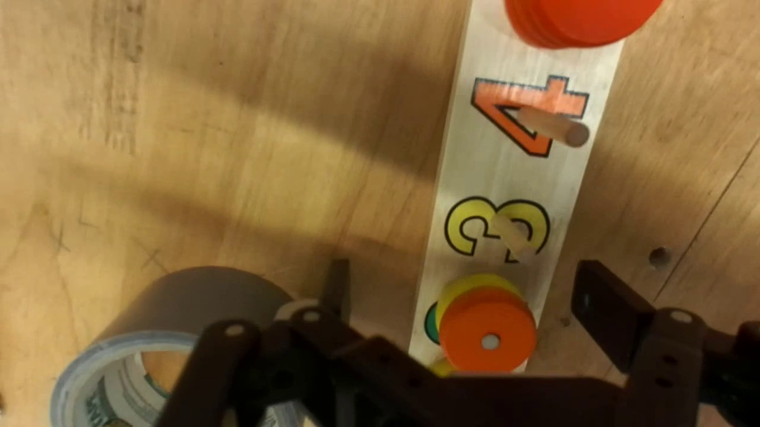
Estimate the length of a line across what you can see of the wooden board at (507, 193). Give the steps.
Physical size ≈ 5.5 cm
Endpoints: (438, 175), (572, 210)
Apparent size = √((572 − 438)² + (210 − 175)²) = 138 px
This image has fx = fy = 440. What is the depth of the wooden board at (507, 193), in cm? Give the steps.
Distance from the camera = focal length × physical size / apparent size = 440 × 5.5 / 138 = 17.5 cm
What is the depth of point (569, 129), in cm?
11.7
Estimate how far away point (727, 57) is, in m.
0.160
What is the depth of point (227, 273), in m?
0.186
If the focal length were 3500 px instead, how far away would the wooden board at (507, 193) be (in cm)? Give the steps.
Distance from the camera = focal length × physical size / apparent size = 3500 × 5.5 / 138 = 139.5 cm
